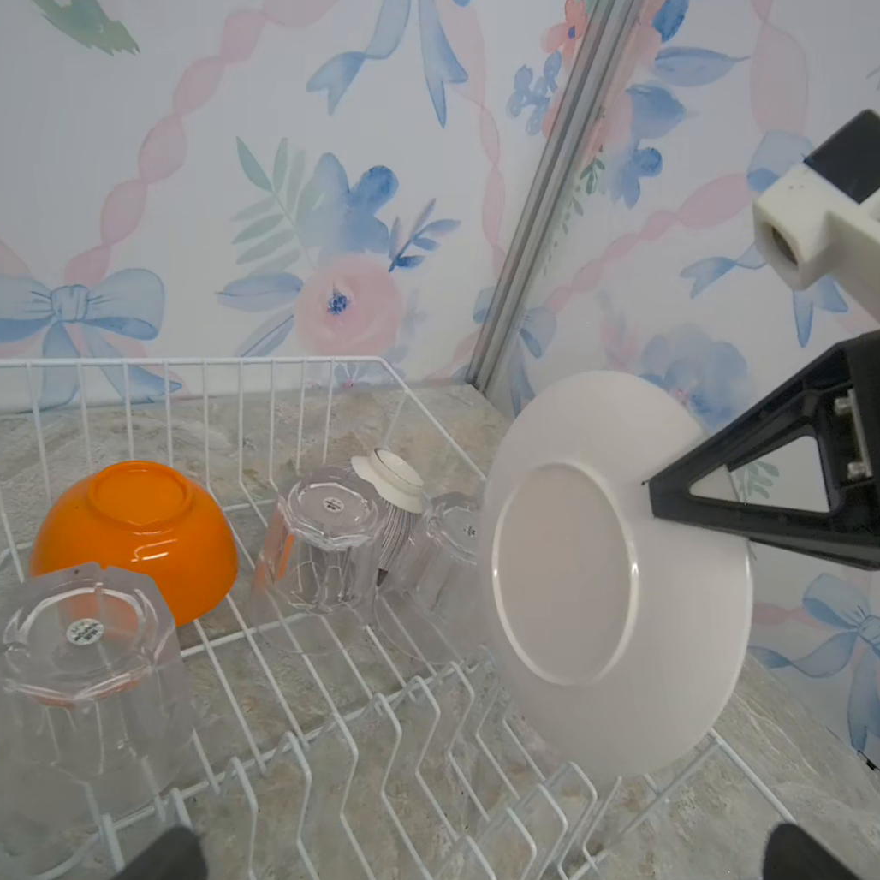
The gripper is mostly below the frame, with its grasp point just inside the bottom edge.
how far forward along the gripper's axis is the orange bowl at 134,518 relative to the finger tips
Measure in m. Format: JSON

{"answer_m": 0.245}

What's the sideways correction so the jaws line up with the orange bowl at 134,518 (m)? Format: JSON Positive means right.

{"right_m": -0.202}

